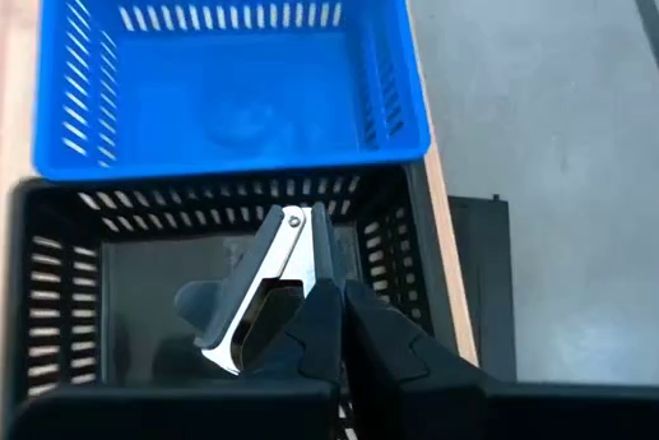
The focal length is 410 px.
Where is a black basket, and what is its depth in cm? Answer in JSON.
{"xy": [116, 240], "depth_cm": 19.5}
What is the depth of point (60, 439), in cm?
3.4
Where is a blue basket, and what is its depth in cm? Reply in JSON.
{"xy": [204, 87], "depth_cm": 22.3}
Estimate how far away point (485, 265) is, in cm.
59.1
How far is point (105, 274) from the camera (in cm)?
19.4
